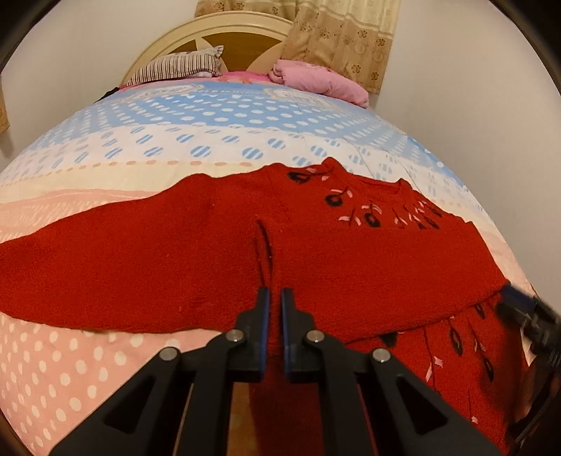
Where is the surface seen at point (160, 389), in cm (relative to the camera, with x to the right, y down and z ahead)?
(-3.5, 4.6, 4.6)

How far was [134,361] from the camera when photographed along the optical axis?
0.094 metres

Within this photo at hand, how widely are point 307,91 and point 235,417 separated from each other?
1234mm

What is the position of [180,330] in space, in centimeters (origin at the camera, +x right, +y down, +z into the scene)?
(-5.8, 5.6, 11.5)

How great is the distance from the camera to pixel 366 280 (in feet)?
0.507

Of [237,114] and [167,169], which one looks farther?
[237,114]

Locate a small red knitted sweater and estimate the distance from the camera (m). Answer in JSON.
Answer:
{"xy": [350, 259], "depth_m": 0.168}

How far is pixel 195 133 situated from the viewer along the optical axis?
30.9 centimetres

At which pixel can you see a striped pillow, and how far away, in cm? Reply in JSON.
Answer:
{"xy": [174, 67], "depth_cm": 88.9}

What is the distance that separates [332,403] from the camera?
0.147 feet

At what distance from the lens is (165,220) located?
0.549 feet

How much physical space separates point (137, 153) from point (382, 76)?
187.6 cm

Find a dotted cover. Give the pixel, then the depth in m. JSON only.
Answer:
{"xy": [210, 139], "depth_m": 0.297}

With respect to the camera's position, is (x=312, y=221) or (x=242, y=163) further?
(x=242, y=163)

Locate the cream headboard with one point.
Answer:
(223, 32)

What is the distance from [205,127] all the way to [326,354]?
1.285 ft

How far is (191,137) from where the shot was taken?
296mm

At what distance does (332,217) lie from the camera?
210mm

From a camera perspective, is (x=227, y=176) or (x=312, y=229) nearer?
(x=312, y=229)

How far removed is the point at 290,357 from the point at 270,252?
0.098 m

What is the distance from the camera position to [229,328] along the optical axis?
0.117 metres
